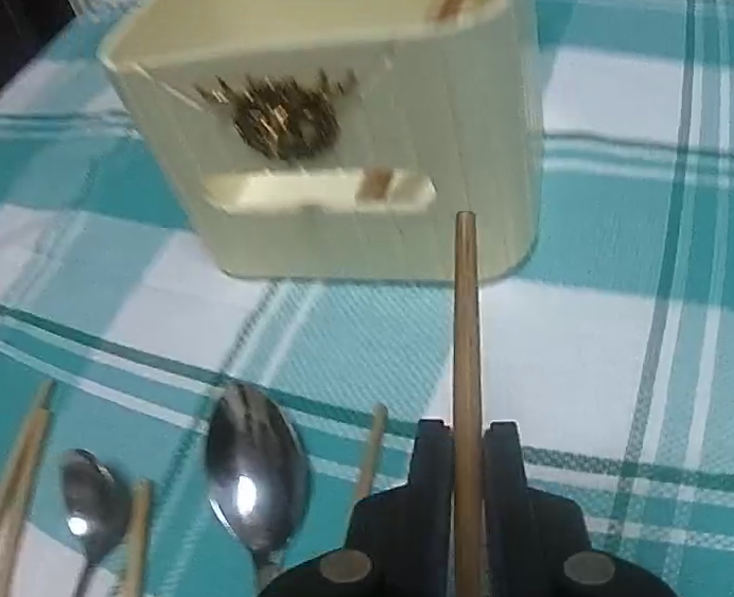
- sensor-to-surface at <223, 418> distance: 9.6 inches.
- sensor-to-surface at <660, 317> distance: 9.7 inches.
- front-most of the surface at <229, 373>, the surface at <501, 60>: The surface at <501, 60>.
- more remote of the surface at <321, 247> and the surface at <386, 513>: The surface at <321, 247>.
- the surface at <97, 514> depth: 9.4 inches.
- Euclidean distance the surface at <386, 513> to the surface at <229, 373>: 7.9 inches.
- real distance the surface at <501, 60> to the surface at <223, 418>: 6.4 inches.
